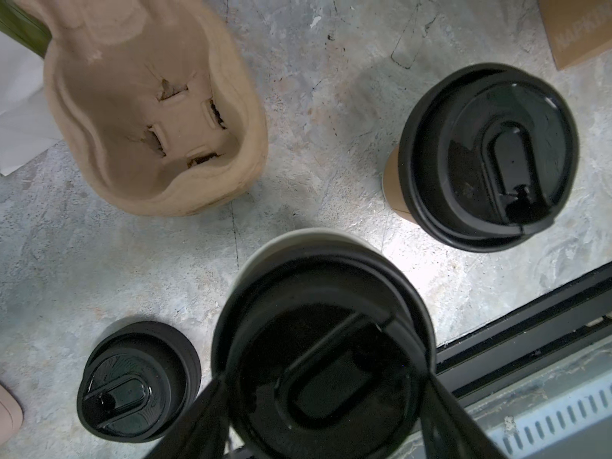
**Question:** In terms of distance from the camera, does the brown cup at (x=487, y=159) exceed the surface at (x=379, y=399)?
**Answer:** Yes

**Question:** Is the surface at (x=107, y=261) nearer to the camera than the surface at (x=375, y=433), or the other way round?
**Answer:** The surface at (x=375, y=433)

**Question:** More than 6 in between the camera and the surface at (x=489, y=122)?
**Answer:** No

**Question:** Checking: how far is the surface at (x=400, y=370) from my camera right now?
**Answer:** 3.2 in

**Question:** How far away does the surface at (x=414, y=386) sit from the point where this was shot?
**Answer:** 3.1 in

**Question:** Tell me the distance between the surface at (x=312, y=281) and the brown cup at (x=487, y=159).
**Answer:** 3.8 in

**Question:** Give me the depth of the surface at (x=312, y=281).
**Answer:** 3.4 in

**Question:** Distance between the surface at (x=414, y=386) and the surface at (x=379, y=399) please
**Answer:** 0.5 in

